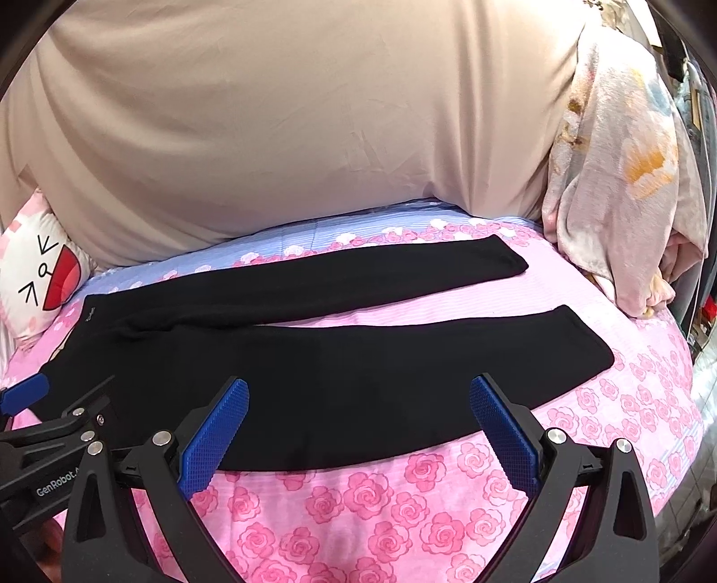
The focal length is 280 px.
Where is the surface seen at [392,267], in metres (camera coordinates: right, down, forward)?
(0.047, -0.051, 0.403)

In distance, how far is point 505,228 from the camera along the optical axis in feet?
1.668

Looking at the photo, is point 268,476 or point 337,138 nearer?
point 268,476

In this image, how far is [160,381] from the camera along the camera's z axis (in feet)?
0.845

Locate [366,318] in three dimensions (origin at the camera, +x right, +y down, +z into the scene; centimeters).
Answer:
(0.8, 2.0, 34.1)

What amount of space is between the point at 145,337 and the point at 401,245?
420 mm

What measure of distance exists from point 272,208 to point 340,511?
18.38 inches

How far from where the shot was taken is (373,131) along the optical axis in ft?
1.303

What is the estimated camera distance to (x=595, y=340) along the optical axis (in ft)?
0.828

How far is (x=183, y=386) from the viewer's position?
25.4cm

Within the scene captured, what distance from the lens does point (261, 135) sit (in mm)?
365

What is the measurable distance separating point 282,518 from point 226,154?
0.483 metres

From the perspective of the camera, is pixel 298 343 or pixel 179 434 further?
pixel 298 343

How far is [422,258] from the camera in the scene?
41.5 cm

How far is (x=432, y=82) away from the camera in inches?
13.88

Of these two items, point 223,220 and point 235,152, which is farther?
point 223,220

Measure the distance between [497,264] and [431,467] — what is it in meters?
0.324

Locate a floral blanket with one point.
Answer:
[628, 179]
